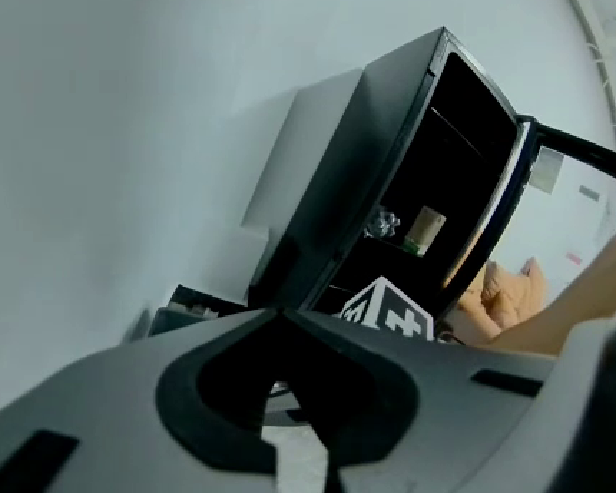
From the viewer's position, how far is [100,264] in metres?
0.19

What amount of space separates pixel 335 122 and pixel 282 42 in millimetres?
301

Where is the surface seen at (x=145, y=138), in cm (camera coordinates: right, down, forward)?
(-18.0, -11.5, 17.9)

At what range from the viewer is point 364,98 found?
518 mm

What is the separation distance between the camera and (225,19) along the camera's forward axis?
19.0 centimetres

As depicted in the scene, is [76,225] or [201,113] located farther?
[201,113]

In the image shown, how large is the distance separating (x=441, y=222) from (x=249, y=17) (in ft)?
2.06

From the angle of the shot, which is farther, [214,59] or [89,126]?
[214,59]

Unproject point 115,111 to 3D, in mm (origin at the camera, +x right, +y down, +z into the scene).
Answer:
(-156, -105, 111)

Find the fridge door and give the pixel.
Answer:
[522,178]

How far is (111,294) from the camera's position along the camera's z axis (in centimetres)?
23.6

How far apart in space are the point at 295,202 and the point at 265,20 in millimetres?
586

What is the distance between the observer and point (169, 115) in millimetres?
204

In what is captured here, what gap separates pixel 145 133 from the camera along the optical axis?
17.4 centimetres

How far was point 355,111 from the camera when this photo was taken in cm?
55.1

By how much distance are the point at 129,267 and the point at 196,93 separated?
29.4cm

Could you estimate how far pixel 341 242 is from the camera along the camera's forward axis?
45.6 centimetres

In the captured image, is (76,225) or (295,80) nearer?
(76,225)

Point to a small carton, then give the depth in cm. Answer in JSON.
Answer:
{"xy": [426, 227], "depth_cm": 51.4}

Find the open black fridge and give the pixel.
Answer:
[414,198]

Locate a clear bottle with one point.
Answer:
(381, 224)
